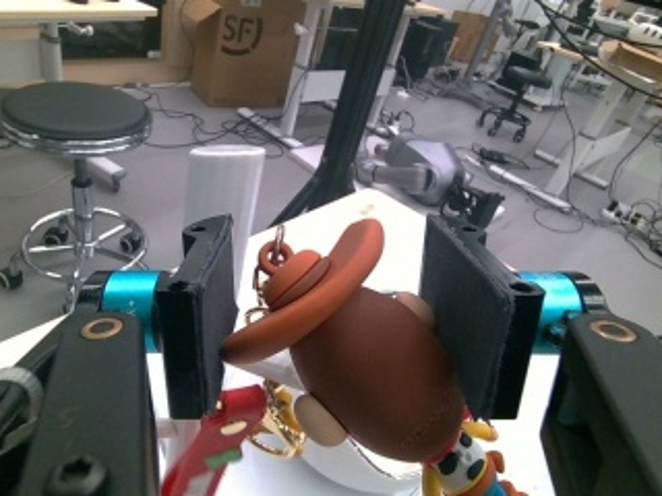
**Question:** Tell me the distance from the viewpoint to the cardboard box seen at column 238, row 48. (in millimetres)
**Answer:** I'd say 2321 millimetres.

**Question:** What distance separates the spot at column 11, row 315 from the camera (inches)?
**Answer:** About 41.8 inches.

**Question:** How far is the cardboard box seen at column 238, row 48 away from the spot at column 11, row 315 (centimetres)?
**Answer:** 178.3 centimetres or so.

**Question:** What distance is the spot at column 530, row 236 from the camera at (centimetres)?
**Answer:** Somewhere near 215.7 centimetres.

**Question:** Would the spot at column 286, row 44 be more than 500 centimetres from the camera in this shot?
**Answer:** no

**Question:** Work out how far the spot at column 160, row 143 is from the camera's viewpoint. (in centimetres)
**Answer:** The camera is 196.0 centimetres from the spot at column 160, row 143.

